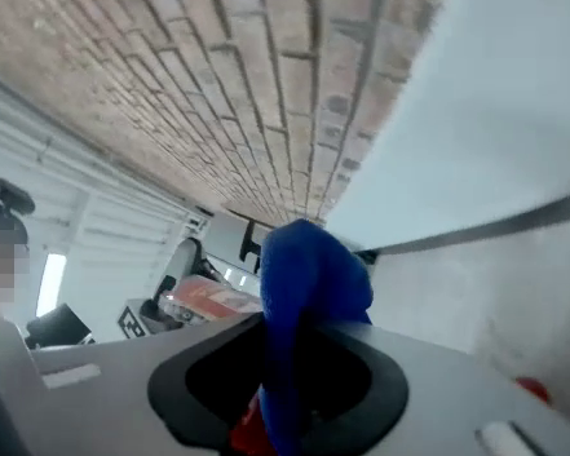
need distance point (190,49) to the blue cloth at (306,280)
[cm]
~36.3 cm.
need distance point (246,235) to point (126,150)
[cm]
~105.7 cm.
need distance point (224,45) to point (427,200)
[cm]
~45.3 cm.
need distance point (412,291) to point (443,293)
[cm]
~15.0 cm.
What is the distance between the camera and the blue cloth at (306,280) in cm?
~10.1 cm.
Work out how far point (126,150) is from the camera's viewpoint. [cm]
~106.0 cm.
Is point (224,45) farther from the camera than point (412,291)? Answer yes or no.
No.
Find the depth of point (443,293). [cm]
~41.7 cm.
